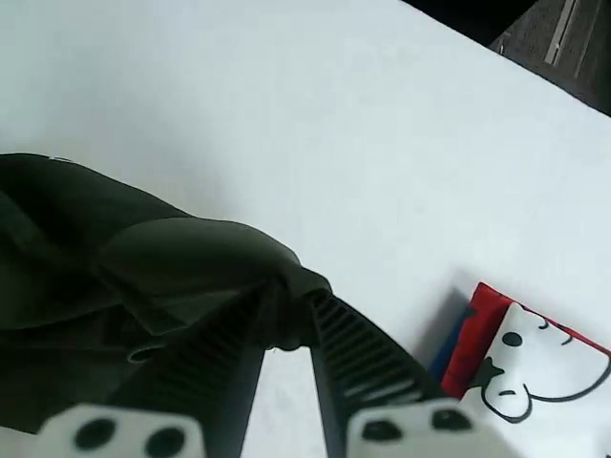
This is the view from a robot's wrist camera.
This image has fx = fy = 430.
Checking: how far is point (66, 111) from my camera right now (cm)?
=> Estimated at 29.6 cm.
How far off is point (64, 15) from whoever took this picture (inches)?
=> I'd say 12.1 in.
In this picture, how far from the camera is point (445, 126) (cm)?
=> The depth is 33.3 cm.
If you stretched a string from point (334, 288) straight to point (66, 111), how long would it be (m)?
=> That's roughly 0.221 m.
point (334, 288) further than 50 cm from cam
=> no
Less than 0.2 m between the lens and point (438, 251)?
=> no
